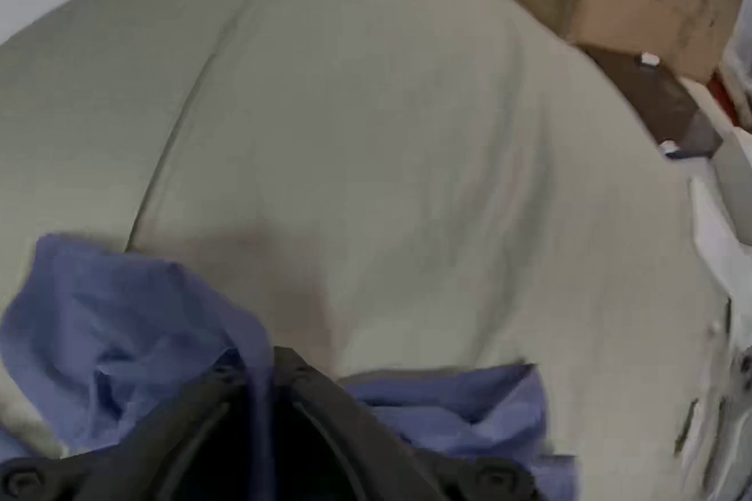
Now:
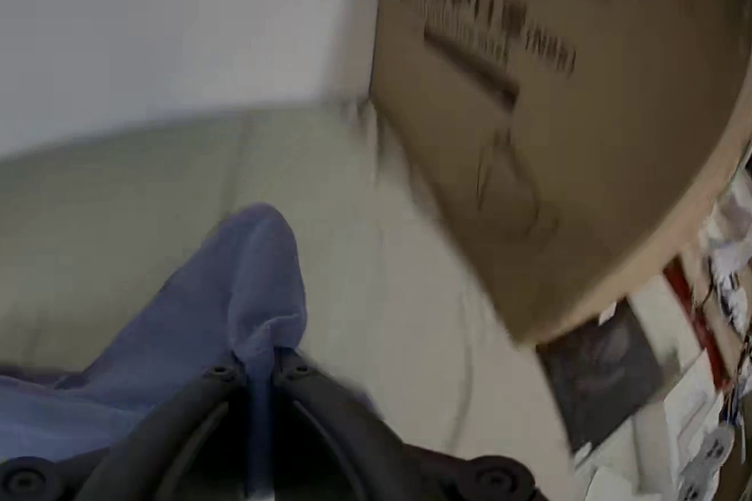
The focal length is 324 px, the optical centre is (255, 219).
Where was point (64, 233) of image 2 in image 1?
[117, 4]
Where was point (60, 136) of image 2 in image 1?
out of view
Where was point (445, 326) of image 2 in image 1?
[480, 1]
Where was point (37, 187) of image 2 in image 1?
out of view
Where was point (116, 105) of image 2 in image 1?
out of view
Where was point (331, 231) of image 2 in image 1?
out of view
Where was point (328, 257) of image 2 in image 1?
out of view
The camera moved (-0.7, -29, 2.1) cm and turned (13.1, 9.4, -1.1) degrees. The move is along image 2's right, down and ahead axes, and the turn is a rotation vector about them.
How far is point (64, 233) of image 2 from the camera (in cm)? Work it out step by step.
Same point in image 1: (117, 4)
Lens distortion: too large to triangulate
Depth by eye: about 45.1 cm
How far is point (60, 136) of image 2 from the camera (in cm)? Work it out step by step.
Same point in image 1: out of view, so can't triangulate
Depth by eye: about 64.5 cm
